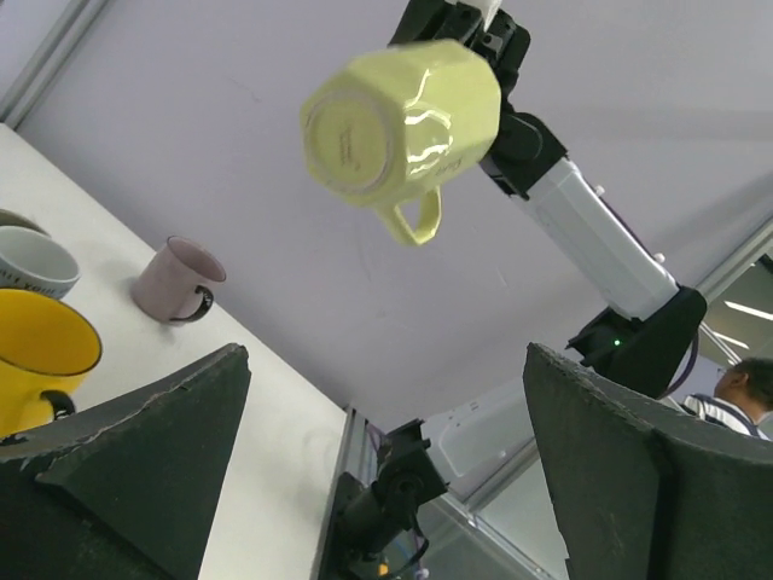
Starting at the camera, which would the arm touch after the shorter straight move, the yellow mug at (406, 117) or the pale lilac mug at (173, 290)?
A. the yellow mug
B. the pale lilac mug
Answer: A
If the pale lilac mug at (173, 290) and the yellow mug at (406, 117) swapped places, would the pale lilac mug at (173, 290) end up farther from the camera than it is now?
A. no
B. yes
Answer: A
